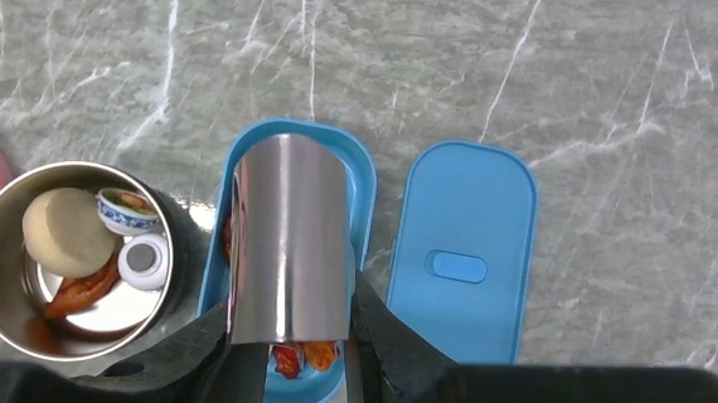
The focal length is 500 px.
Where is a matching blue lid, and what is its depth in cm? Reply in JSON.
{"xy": [467, 227], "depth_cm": 37.0}
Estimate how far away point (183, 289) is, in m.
0.349
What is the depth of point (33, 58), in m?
0.363
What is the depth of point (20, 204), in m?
0.304
